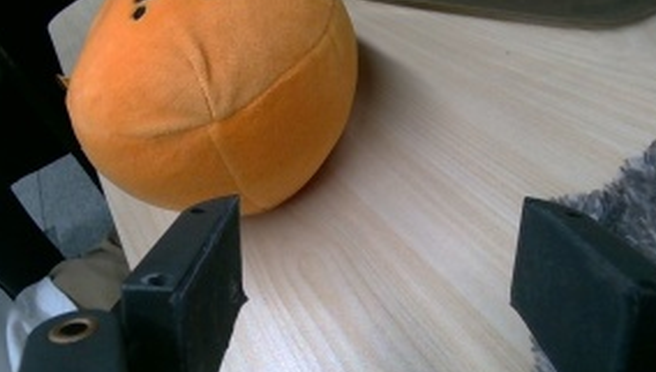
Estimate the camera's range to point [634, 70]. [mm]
201 mm
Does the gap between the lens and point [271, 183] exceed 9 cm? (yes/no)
yes
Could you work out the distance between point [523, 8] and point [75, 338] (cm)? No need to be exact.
24 cm
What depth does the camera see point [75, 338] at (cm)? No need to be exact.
6 cm
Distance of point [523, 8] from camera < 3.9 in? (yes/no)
no
